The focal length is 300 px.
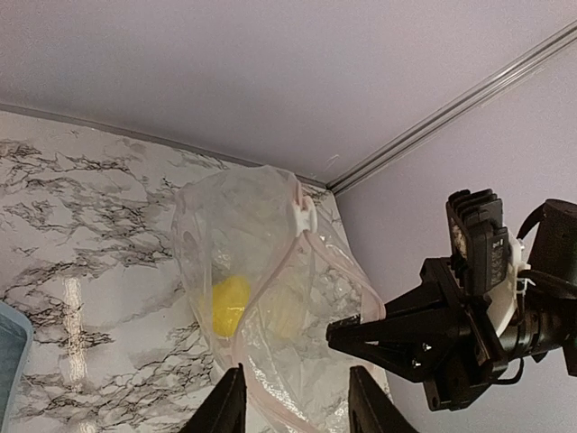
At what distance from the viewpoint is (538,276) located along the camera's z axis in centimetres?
16.5

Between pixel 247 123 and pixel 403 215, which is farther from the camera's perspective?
pixel 403 215

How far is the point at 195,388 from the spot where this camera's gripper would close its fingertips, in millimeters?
329

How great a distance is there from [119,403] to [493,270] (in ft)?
1.260

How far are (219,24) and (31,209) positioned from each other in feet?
1.149

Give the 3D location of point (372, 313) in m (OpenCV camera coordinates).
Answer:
(0.050, 0.057, 0.182)

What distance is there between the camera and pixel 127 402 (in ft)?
0.914

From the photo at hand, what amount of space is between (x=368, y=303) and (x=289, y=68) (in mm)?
405

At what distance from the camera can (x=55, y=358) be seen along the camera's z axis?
0.244 meters

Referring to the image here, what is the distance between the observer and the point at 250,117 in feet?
1.743

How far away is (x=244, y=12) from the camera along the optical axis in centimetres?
34.0

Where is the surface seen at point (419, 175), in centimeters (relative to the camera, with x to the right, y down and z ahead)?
(29.9, -11.2, 68.0)

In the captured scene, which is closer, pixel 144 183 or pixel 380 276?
pixel 144 183

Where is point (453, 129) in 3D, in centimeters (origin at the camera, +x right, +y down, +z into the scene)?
(37.3, -21.8, 62.6)

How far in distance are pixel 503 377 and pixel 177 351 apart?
0.623 meters

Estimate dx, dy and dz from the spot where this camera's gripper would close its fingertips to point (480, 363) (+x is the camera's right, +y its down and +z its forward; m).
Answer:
(0.112, 0.032, 0.053)

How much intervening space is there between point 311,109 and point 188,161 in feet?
0.810

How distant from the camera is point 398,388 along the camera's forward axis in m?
0.623

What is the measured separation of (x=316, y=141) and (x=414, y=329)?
20.97 inches

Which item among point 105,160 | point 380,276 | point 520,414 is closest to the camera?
point 105,160

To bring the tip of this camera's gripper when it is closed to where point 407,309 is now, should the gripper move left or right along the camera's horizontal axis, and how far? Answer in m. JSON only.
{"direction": "right", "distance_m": 0.072}

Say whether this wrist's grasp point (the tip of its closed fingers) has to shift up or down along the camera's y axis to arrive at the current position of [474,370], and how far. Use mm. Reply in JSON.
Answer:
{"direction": "down", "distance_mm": 39}

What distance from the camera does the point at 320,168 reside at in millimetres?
744

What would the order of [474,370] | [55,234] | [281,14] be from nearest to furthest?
[474,370]
[55,234]
[281,14]

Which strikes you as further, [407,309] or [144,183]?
[144,183]

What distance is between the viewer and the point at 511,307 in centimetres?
14.3

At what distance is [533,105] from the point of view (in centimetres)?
48.7
